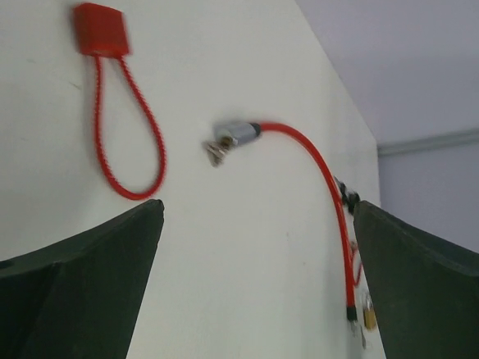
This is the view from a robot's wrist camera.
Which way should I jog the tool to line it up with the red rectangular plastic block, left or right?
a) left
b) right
a

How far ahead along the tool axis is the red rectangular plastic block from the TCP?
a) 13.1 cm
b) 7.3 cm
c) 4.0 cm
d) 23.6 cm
a

